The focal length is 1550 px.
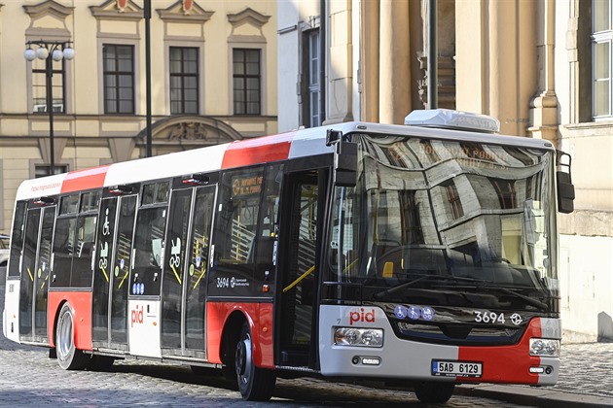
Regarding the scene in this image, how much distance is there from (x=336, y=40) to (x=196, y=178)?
13385 millimetres

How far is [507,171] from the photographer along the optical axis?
14.6 meters

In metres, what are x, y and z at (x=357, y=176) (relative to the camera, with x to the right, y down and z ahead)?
(0.46, -0.25, 13.97)

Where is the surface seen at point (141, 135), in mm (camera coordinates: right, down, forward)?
(-6424, -2672, 60375)

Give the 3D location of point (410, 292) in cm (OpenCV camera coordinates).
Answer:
(93, 80, 1391)

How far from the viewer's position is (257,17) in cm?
6284

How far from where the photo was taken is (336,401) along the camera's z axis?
15797 millimetres

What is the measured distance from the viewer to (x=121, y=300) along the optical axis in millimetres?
19500

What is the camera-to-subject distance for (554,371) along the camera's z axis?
47.7 ft

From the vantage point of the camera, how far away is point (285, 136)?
15414mm

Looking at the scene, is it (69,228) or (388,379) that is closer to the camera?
(388,379)

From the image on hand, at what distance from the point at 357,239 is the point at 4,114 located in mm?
46301

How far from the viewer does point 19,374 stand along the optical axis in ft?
65.0

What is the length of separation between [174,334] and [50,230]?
5663 millimetres

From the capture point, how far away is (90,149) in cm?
5975

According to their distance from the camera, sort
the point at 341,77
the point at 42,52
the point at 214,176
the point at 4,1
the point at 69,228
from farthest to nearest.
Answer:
the point at 4,1 → the point at 42,52 → the point at 341,77 → the point at 69,228 → the point at 214,176

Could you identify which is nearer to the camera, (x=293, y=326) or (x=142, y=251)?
(x=293, y=326)

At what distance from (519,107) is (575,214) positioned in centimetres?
253

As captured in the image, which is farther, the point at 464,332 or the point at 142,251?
the point at 142,251

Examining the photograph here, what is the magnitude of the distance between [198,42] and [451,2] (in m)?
35.2

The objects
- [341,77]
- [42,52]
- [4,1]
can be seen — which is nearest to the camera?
[341,77]

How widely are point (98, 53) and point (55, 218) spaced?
1523 inches

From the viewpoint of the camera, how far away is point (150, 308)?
18.4m
